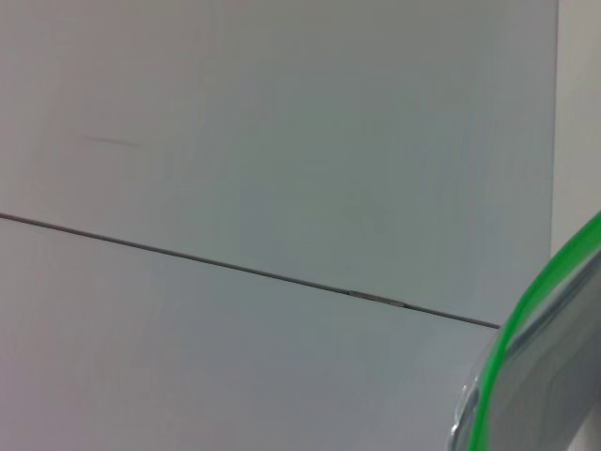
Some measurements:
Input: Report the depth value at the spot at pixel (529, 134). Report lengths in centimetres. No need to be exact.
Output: 46 cm
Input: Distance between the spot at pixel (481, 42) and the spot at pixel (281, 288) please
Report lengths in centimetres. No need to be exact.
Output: 26 cm
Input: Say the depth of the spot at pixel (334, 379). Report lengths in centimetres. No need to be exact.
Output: 42 cm
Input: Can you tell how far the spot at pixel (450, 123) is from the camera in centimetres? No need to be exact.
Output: 46 cm
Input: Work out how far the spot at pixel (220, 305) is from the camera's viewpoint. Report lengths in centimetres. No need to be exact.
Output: 42 cm
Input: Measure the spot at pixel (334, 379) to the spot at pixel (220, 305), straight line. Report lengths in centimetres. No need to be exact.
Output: 10 cm
